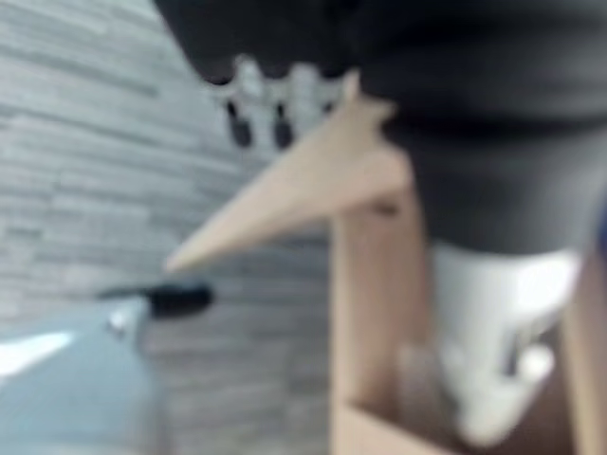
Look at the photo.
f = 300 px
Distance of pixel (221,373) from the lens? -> roughly 23.7 in
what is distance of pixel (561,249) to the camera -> roughly 3.6 in
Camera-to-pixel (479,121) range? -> roughly 2.8 in
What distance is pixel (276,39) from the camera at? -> roughly 3.0 in
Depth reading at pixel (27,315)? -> roughly 19.3 in
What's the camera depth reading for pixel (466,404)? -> roughly 7.7 in
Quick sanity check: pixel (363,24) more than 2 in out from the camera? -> yes
